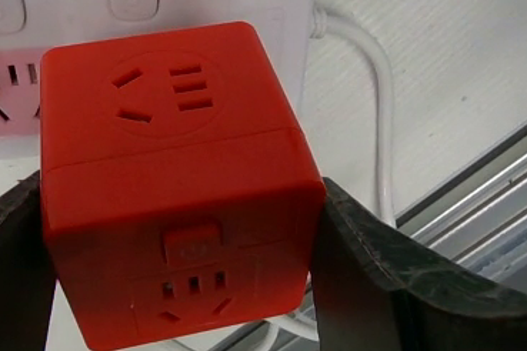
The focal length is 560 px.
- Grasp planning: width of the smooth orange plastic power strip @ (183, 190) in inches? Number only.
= 2.2
